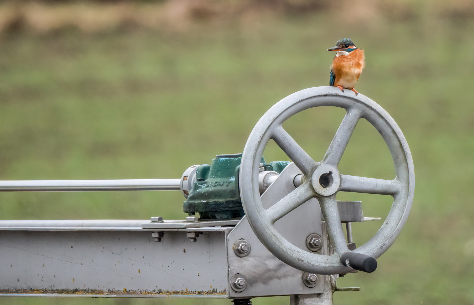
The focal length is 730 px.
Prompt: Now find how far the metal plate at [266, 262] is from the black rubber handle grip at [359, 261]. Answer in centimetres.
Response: ~23.3 cm.

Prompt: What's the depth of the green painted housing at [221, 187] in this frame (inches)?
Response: ~66.9 in.

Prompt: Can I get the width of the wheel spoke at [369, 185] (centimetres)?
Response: ~3.2 cm.

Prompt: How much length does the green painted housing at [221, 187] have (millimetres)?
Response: ~271 mm.

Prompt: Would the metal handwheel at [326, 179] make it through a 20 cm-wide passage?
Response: No.

